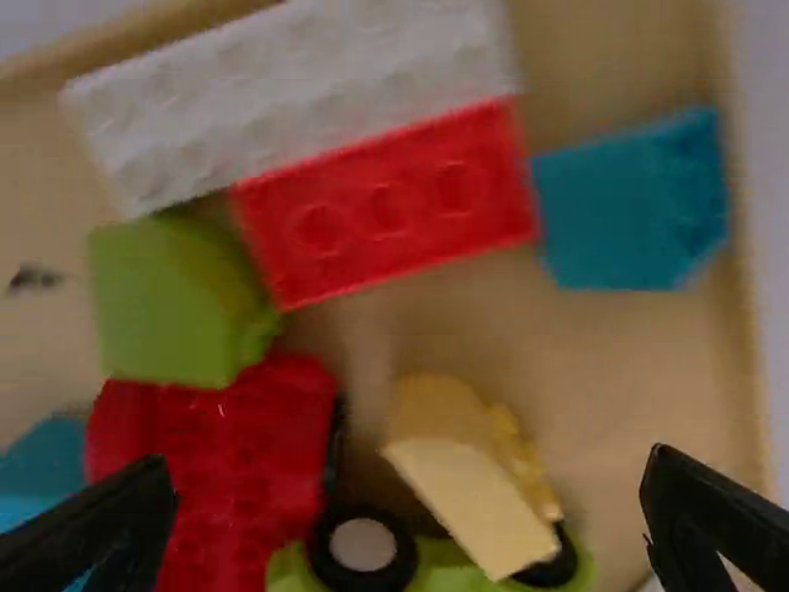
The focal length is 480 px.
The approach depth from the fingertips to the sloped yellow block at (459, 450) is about 16 mm.
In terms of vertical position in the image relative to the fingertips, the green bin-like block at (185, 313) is further up.
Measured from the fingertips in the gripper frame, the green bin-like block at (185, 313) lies 48 mm to the left, 24 mm up and 22 mm forward.
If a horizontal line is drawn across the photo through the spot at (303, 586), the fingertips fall above it.
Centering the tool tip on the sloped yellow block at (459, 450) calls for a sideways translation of 12 mm to the right.
